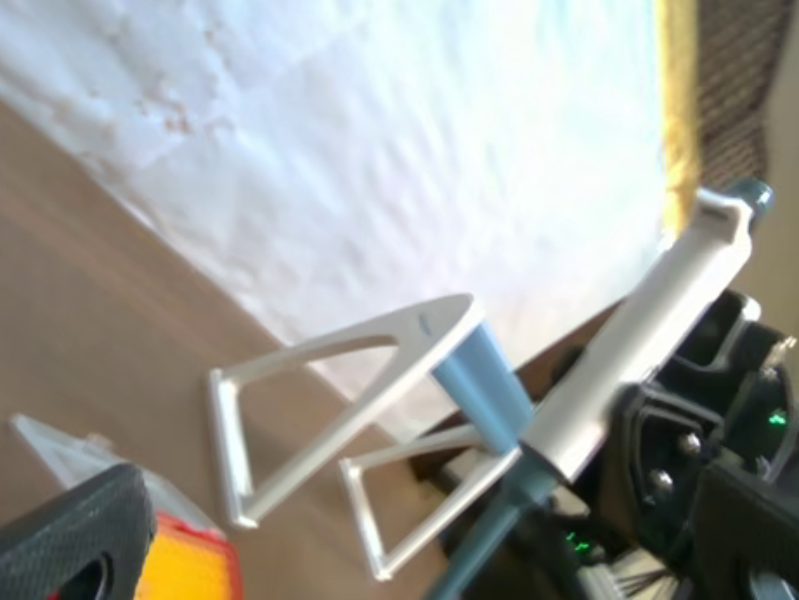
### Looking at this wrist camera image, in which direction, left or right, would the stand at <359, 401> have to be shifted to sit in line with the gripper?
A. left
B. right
B. right

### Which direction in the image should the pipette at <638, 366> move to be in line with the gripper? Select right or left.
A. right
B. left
B. left

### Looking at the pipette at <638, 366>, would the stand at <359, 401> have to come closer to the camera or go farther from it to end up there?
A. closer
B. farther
A. closer

